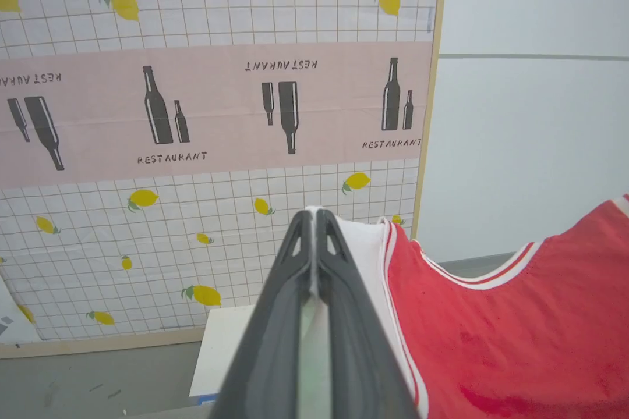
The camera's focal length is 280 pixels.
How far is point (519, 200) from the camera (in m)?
1.156
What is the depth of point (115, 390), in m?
0.827
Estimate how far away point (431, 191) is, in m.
1.083
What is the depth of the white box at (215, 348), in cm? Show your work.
Real size ≈ 28.1 cm
Opposite edges: (196, 398), (233, 307)
Size in the image = √((233 - 196)² + (398 - 307)²) = 98 px
Depth = focal length × real size / size in the image = 280 × 28.1 / 98 = 80.3 cm
